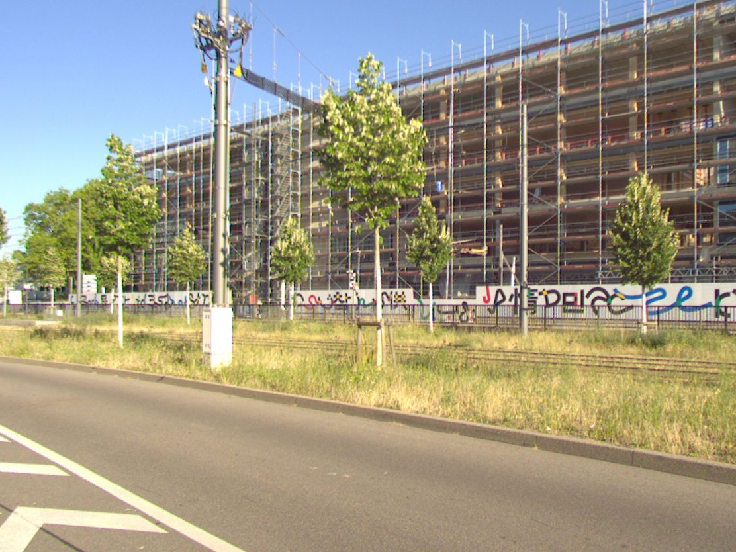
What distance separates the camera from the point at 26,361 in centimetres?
1730

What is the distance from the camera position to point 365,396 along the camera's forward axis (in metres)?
9.34

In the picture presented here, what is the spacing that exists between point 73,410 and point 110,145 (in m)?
12.2

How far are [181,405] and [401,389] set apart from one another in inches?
125

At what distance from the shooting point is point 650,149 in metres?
43.7

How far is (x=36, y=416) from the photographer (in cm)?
901

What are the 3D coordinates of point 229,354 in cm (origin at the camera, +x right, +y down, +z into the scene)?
(-271, 151, 1312)

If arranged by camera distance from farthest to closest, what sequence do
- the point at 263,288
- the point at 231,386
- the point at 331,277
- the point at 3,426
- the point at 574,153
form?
1. the point at 263,288
2. the point at 331,277
3. the point at 574,153
4. the point at 231,386
5. the point at 3,426

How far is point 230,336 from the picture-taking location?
43.0ft

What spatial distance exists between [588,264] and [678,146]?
9.60 m

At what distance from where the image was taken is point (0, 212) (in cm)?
2648

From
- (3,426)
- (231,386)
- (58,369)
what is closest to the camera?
(3,426)

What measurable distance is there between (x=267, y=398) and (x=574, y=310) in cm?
3317

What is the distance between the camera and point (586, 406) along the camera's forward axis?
8482mm

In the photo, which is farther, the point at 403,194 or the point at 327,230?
the point at 327,230

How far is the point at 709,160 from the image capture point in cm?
4615

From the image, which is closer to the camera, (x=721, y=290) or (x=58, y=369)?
(x=58, y=369)

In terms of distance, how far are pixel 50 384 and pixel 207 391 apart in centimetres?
399

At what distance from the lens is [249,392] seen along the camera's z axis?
10142mm

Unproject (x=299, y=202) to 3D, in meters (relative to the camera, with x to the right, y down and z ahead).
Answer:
(-6.86, -7.18, 67.39)

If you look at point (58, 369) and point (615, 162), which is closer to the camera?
point (58, 369)

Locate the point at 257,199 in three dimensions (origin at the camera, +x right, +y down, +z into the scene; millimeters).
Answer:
(-11772, -7941, 71920)

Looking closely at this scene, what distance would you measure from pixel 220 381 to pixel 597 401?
6149mm
